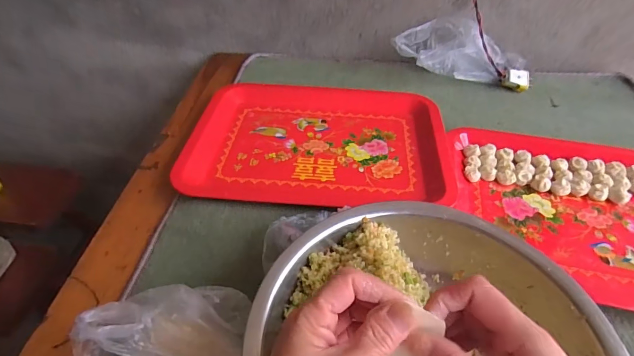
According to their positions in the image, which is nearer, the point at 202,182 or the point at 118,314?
the point at 118,314

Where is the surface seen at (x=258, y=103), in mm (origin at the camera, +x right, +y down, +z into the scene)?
(-102, -130, 635)

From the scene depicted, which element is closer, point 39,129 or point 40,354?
point 40,354

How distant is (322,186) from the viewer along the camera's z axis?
49.5 centimetres

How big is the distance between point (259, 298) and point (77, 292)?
0.227 meters

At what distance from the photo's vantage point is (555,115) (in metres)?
0.628

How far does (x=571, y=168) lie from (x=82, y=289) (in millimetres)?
640

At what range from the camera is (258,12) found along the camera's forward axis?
726 mm

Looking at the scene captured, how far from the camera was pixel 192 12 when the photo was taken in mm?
742

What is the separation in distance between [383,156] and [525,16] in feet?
1.386

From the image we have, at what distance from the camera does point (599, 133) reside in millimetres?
592

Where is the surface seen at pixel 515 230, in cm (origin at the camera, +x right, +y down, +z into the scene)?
(24.3, 6.4, 44.5)

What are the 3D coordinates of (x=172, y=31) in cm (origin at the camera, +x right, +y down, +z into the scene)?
(-30.6, -31.1, 77.3)

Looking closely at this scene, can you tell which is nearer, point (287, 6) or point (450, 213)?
point (450, 213)

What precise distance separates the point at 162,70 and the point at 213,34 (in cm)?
16.1

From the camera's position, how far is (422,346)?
0.704 ft

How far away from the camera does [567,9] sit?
668 millimetres

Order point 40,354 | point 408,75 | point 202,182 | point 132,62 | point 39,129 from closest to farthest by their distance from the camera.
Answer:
point 40,354, point 202,182, point 408,75, point 132,62, point 39,129

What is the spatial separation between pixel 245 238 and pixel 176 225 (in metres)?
0.088

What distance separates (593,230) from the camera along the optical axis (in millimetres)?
448

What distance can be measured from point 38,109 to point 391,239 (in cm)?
94.5

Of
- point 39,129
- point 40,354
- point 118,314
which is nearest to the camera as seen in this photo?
point 118,314

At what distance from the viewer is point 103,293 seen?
395mm
